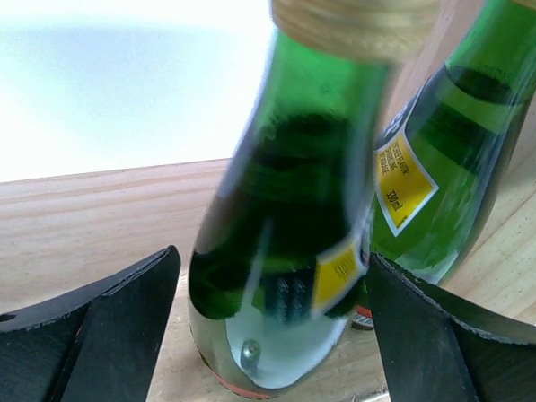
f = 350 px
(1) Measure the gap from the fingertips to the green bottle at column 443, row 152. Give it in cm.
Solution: 7.8 cm
